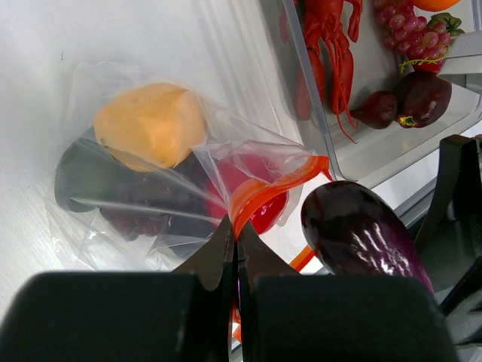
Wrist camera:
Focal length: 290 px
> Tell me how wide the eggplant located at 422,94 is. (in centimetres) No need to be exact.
7 cm
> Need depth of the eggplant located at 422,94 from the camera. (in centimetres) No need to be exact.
41 cm
